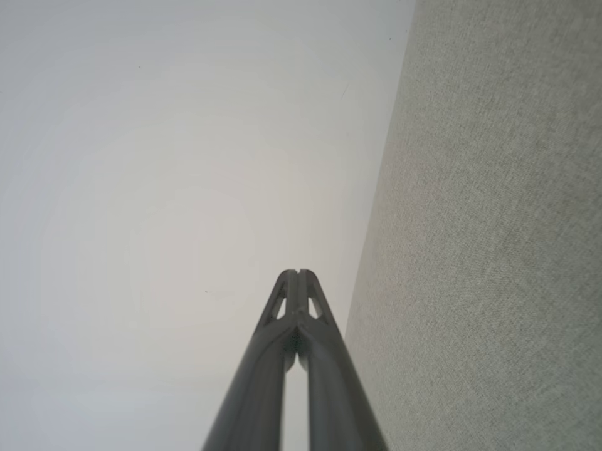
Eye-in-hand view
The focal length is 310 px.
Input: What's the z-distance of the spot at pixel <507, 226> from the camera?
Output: 157 millimetres
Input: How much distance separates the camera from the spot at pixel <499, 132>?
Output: 162 millimetres
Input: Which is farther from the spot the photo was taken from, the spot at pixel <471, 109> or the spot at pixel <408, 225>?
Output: The spot at pixel <408, 225>
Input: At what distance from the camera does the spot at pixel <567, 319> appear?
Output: 126 millimetres
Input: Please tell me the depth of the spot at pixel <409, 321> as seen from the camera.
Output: 271 millimetres
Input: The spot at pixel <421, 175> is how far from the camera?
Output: 254 millimetres
